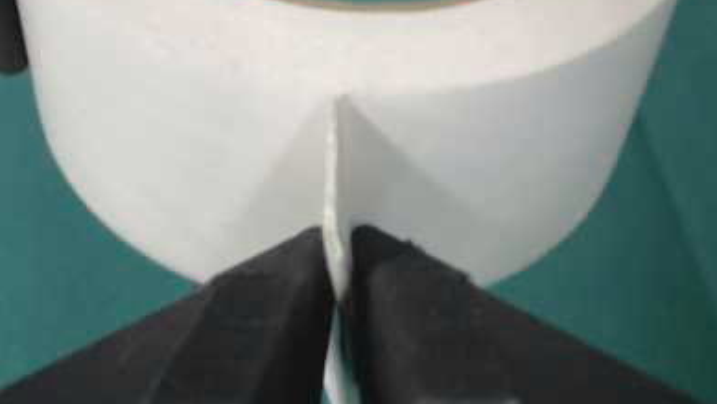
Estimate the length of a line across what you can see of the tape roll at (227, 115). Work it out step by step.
Physical size ≈ 8.8 cm
Edges: (24, 26), (666, 26)
Apparent size = 666 - 24 = 642 px
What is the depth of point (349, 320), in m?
0.147
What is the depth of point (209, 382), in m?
0.096
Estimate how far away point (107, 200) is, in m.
0.176
